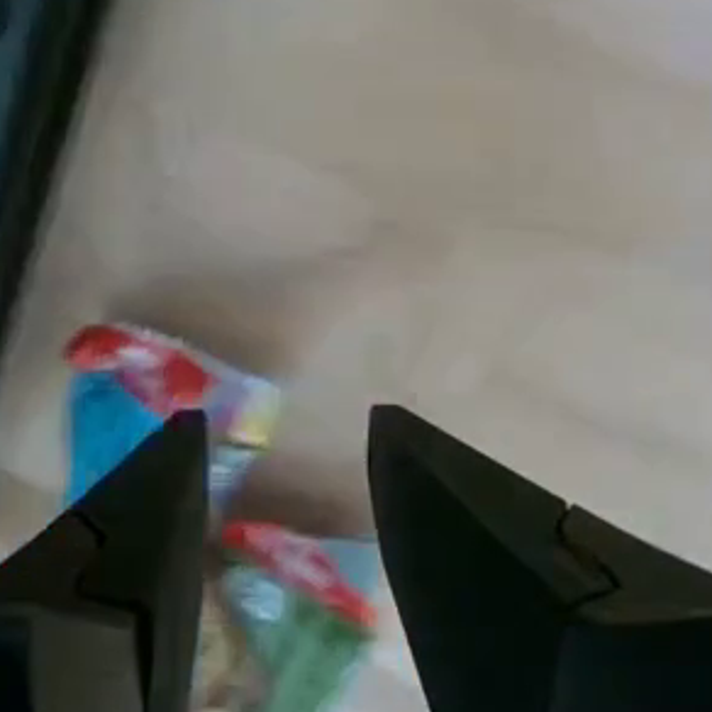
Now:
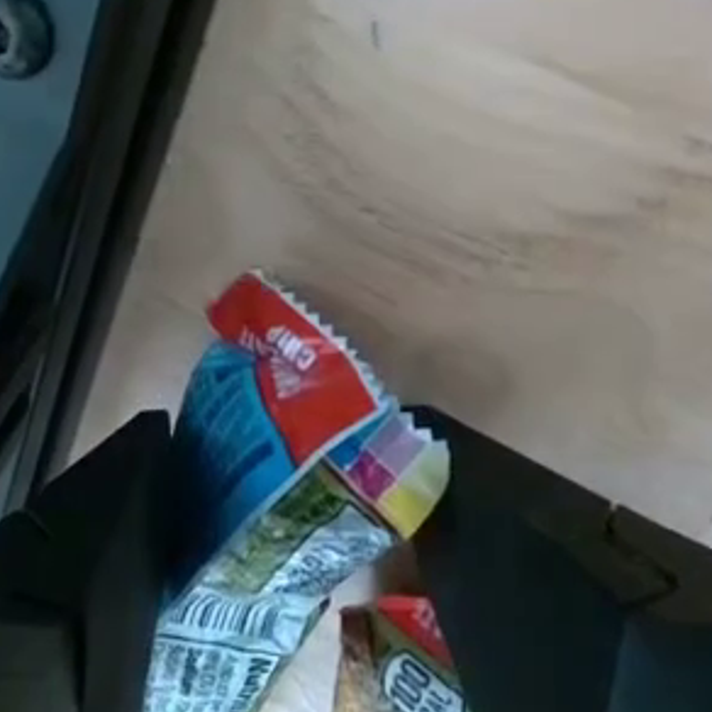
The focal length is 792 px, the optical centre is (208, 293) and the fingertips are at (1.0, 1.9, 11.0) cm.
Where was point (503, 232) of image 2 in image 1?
[282, 259]
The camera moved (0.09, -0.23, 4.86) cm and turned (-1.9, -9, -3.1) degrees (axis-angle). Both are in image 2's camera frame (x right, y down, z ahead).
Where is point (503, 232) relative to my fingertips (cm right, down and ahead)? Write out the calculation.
Same point in image 1: (282, 259)
Lens distortion: small
With the camera's turn undone = (282, 259) rotated by (1.9, 9, 3.1) degrees = (413, 239)
Shift in x = 413 - 503 = -90 px
Pixels from centre = 413 - 208 = 205 px
Depth = (focal length * move right - pixels from centre * move ahead) / shift = (792 * 0.09 - 205 * 4.86) / (-90) = (71.28 - 996.3) / (-90) = -925.02 / (-90) = 10.3 cm
Right of the camera = (x - centre x) * depth / focal length = (503 - 208) * 10.3 / 792 = 3.8 cm
Down from the camera = (y - centre y) * depth / focal length = (232 - 293) * 10.3 / 792 = -0.8 cm
Offset = (right, down, depth) - fingertips = (3.8, -0.8, 10.3) - (1.0, 1.9, 11.0) = (2.8, -2.7, -0.7) cm
Between the fingers? no
